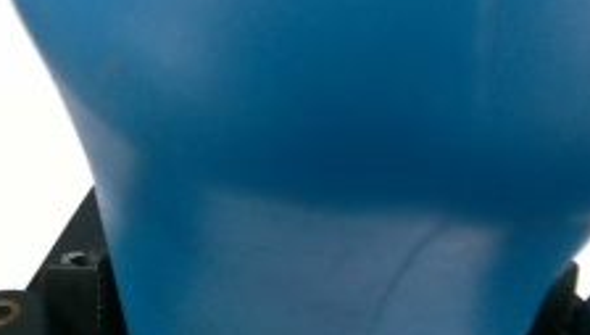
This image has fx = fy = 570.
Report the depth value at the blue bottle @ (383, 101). 3.8 centimetres
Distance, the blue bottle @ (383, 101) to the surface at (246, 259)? 1.8 centimetres
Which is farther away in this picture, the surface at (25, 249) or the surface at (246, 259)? The surface at (25, 249)
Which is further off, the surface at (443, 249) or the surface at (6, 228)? The surface at (6, 228)
